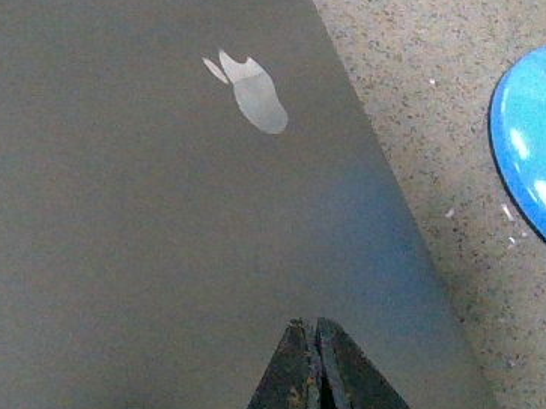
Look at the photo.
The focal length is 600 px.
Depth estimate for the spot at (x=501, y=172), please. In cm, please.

approximately 31.1 centimetres

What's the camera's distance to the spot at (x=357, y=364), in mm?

approximately 87 millimetres

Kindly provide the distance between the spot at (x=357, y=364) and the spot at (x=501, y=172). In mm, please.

approximately 250 millimetres

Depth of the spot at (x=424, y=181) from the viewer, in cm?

approximately 29.4 centimetres

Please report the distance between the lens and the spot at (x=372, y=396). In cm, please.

approximately 7.9 centimetres

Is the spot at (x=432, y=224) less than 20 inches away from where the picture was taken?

yes

